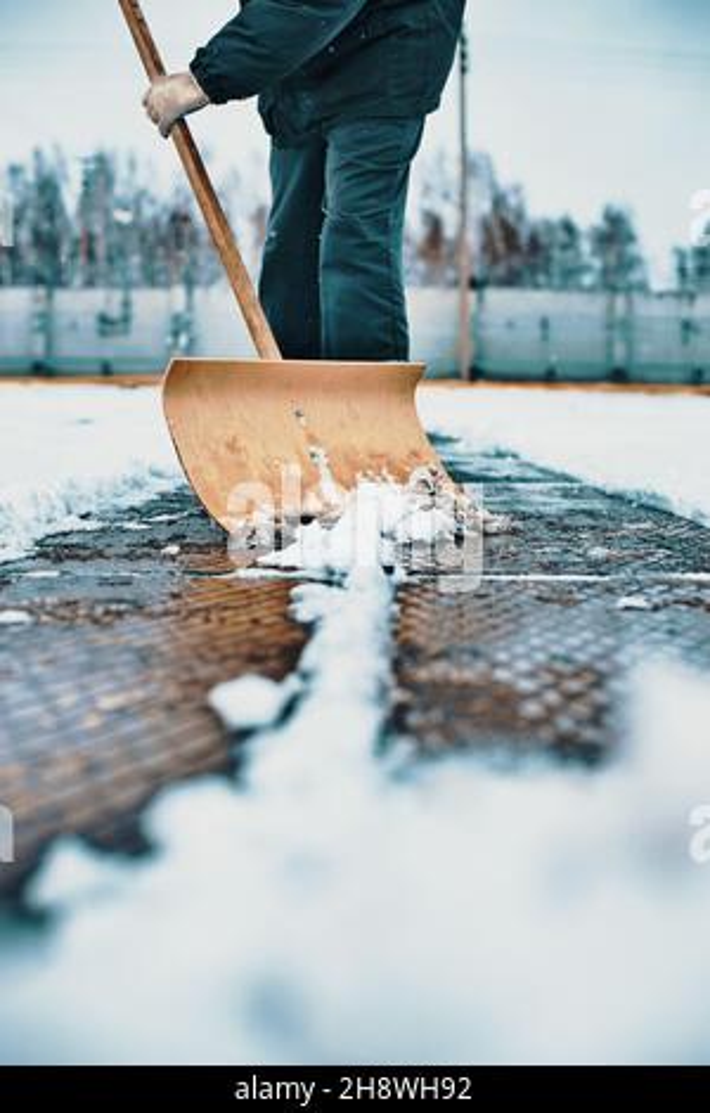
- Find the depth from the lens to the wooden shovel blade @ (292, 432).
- around 4.15 meters
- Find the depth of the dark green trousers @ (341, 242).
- around 4.50 meters
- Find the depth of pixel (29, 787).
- around 2.50 meters
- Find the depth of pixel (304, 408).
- around 4.22 meters
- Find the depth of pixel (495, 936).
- around 2.29 meters
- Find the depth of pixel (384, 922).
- around 2.30 meters
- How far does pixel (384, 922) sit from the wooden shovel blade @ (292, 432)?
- around 1.99 meters
